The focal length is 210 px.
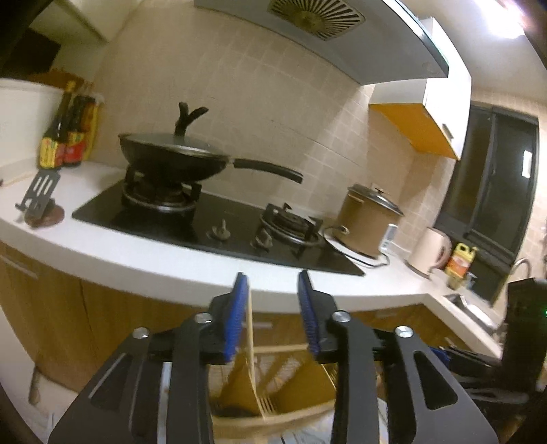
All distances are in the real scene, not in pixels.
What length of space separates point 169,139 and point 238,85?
0.468 metres

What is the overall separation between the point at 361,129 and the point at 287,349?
1063mm

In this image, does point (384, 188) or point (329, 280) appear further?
point (384, 188)

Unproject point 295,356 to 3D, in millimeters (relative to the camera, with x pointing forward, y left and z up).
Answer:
(196, -24, -141)

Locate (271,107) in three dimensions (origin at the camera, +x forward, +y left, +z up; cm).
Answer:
(76.3, 0.8, 48.6)

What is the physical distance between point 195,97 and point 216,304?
0.815m

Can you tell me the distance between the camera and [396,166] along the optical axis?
1105mm

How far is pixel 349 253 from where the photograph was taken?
2.417 feet

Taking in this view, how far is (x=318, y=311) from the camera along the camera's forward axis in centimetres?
8.4

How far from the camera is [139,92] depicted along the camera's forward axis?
559 mm

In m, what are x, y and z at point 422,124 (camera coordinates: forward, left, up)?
(0.752, -0.732, 0.501)

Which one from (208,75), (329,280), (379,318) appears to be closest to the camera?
(329,280)

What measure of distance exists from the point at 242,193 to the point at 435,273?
1.187 m

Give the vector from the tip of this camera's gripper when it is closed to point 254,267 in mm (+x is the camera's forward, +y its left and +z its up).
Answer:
(257, 35, -43)

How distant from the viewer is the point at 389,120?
36.97 inches

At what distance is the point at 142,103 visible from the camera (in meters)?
0.584

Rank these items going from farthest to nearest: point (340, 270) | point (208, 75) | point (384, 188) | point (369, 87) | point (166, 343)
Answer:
point (384, 188) → point (369, 87) → point (208, 75) → point (340, 270) → point (166, 343)

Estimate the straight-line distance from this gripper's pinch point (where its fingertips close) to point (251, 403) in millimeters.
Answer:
127

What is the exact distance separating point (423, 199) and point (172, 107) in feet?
4.548

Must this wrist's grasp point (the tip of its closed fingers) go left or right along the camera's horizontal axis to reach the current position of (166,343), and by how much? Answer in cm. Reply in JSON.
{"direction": "left", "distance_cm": 4.0}

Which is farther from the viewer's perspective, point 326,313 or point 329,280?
point 329,280

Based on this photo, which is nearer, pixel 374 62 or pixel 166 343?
pixel 166 343

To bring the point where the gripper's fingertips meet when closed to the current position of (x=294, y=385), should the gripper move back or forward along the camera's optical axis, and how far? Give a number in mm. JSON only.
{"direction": "forward", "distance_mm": 87}

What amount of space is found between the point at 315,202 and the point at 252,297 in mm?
758

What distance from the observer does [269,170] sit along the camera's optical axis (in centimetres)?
49.7

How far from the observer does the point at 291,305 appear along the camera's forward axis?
0.366 meters

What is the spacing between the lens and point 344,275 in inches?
20.33
